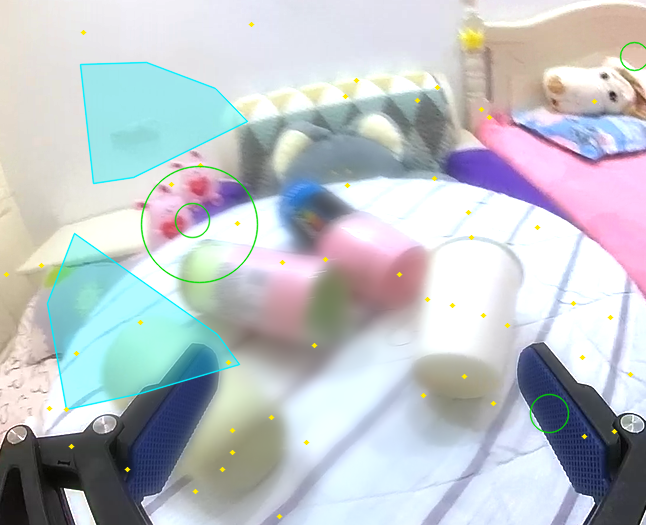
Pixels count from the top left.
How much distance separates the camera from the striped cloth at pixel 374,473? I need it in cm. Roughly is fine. Around 17cm
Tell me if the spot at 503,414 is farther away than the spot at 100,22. No
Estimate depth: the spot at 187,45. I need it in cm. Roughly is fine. Around 105cm
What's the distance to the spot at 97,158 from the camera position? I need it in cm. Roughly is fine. Around 130cm
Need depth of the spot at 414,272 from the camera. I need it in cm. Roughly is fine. Around 26cm
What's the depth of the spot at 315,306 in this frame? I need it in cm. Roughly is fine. Around 23cm
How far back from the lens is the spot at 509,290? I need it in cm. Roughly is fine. Around 20cm
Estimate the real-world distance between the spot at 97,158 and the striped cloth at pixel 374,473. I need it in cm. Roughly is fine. Around 160cm
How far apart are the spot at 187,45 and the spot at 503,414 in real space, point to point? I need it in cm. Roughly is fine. Around 135cm
